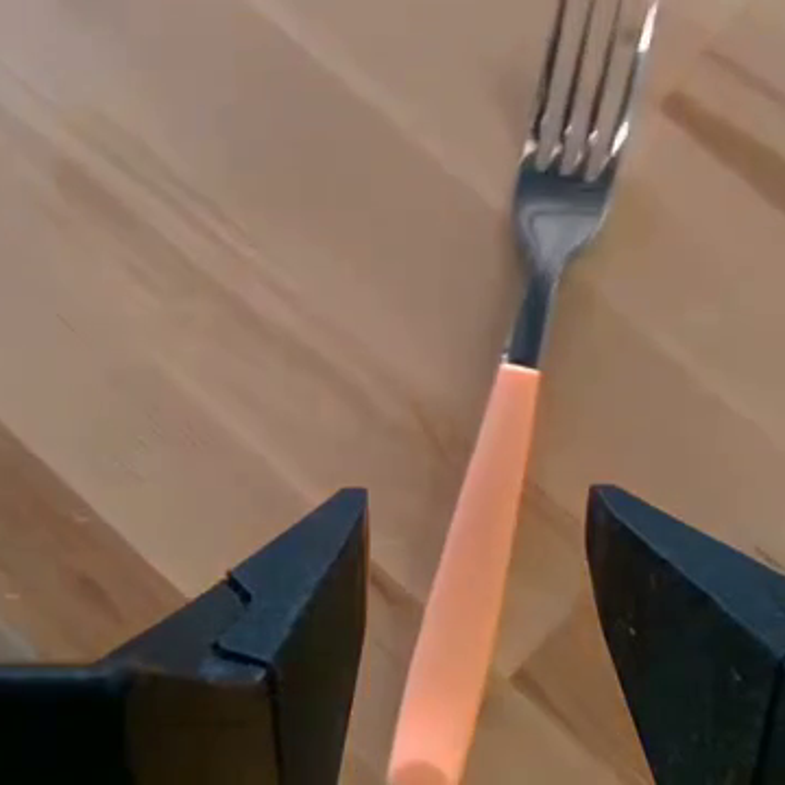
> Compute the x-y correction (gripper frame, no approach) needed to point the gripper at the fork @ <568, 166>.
0.027 meters to the right, 0.046 meters up.
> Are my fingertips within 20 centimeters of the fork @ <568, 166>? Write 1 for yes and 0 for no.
1
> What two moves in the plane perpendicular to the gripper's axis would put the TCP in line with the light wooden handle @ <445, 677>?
0.004 meters to the left, 0.074 meters down.
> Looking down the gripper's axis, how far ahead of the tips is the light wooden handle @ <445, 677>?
0.046 meters.
